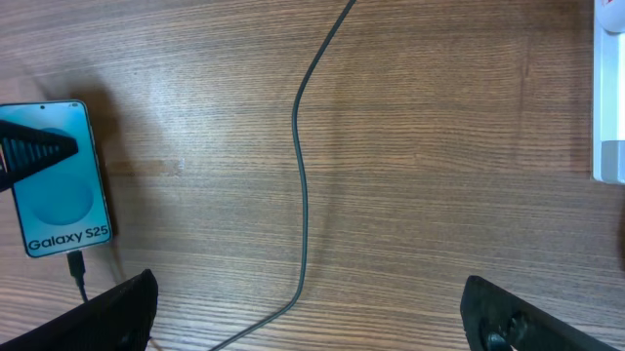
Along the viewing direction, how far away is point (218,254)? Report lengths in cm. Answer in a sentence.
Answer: From the viewpoint of this photo, point (218,254) is 30.1 centimetres away.
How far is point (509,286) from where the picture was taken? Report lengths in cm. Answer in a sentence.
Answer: The z-distance from the camera to point (509,286) is 24.9 centimetres.
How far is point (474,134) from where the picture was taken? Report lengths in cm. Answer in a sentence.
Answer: The distance between the lens and point (474,134) is 24.8 centimetres.
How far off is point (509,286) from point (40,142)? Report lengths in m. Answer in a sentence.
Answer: Point (509,286) lies at a distance from point (40,142) of about 0.414 metres.
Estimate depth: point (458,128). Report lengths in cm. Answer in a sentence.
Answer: In camera coordinates, point (458,128) has a depth of 25.0 centimetres.
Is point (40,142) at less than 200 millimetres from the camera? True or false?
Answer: False.
